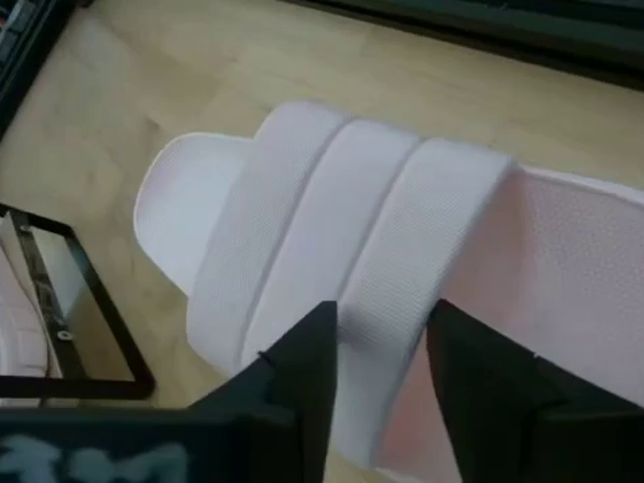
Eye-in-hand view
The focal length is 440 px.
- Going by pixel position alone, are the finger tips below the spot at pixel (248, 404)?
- No.
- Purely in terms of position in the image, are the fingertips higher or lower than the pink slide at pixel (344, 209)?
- In the image, the fingertips appear lower than the pink slide at pixel (344, 209).
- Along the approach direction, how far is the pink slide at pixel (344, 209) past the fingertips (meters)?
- The pink slide at pixel (344, 209) is 0.013 m ahead.
